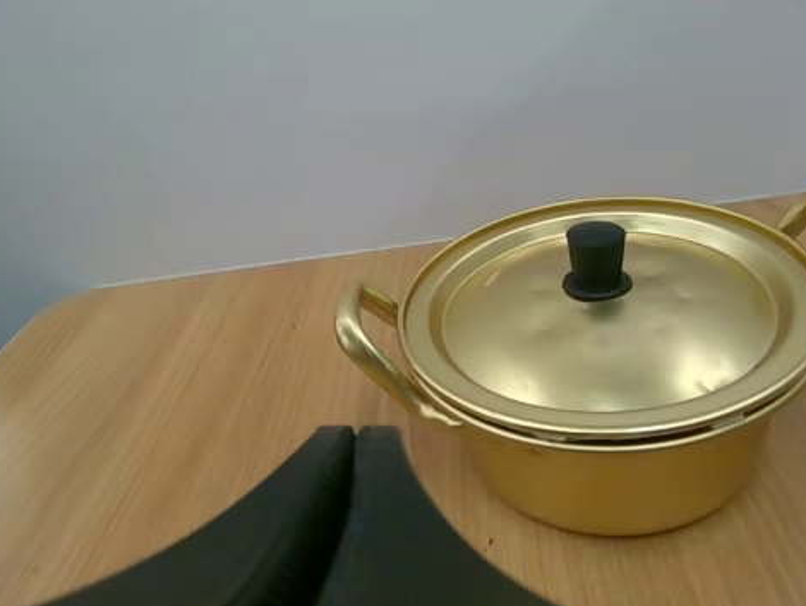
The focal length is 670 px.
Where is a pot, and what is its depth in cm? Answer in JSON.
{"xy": [611, 349], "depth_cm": 24.3}
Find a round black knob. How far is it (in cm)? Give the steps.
Location: (595, 244)
Edge pixels: (597, 222), (597, 301)
Apparent span = 301 − 222 = 79 px
True span ≈ 3.2 cm
Depth = focal length × true span ÷ apparent span = 670 × 3.2 ÷ 79 = 27.1 cm
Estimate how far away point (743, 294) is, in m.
0.263
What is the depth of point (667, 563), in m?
0.247
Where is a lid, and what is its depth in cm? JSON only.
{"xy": [587, 318], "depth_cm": 25.9}
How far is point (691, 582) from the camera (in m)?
0.238
